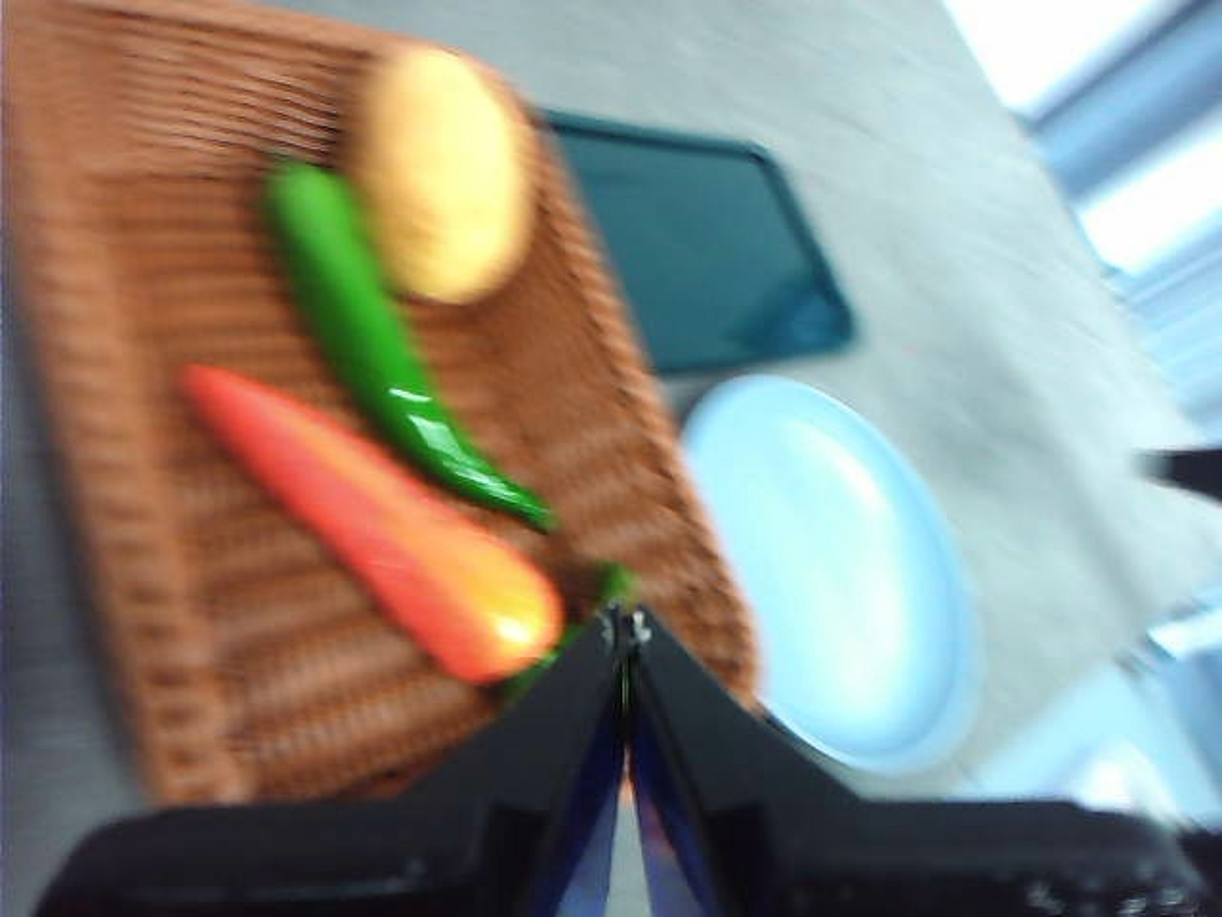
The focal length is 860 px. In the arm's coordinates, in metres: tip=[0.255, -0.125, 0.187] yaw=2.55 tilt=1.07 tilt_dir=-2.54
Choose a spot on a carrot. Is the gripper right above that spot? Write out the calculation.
Carrot: at (373, 522)
Spot straight below the gripper: (303, 834)
Offset right in the image ≈ -0.006 m (measured parallel to the ground, though from here the point appears right of the landing spot)
Offset up in the image ≈ 0.085 m
Image right, in the arm's axes = (cos(yaw), sin(yaw)) = (cos(2.55), sin(2.55)) = (-0.830, 0.558)
Image up, in the arm's axes = (-sin(yaw), cos(yaw)) = (-0.558, -0.830)
Move = offset right × image right + offset up × image up = -0.006 × (-0.830, 0.558) + 0.085 × (-0.558, -0.830) = (-0.042, -0.074) m
Target = tip + move = (0.255, -0.125) + (-0.042, -0.074) = (0.213, -0.199) m
Distance to move = √((-0.042)² + (-0.074)²) = 0.085 m
Lined up (within 0.02 m)? 0.085 ≥ 0.02, so no
